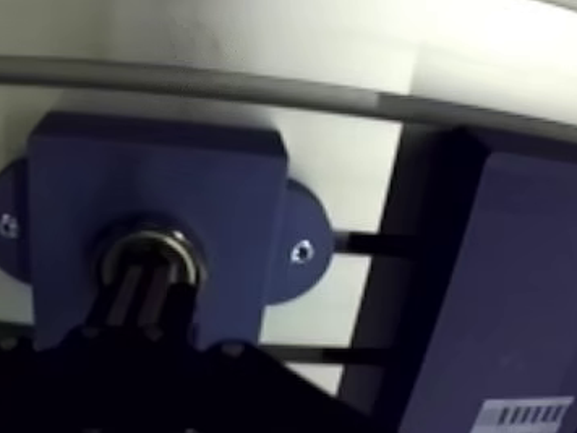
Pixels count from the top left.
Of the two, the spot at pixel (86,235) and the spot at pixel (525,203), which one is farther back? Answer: spot at pixel (525,203)
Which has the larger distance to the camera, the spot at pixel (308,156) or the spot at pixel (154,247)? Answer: spot at pixel (308,156)
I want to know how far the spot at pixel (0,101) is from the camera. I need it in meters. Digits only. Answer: 0.181
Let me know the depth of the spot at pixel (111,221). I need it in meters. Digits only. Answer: 0.176
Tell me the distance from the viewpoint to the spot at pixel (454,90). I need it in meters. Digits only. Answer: 0.197
